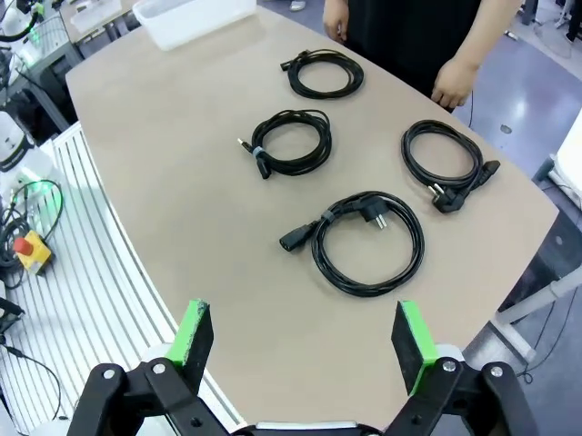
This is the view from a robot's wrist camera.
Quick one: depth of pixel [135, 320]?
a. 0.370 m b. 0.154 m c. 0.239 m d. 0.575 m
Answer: d.
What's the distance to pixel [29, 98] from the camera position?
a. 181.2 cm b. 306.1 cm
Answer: a.
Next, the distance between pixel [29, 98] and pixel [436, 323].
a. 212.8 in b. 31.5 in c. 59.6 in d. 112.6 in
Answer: d.
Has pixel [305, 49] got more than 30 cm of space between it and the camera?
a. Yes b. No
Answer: a.
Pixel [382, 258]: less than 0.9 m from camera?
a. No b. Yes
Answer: b.
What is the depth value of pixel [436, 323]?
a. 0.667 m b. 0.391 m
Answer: b.
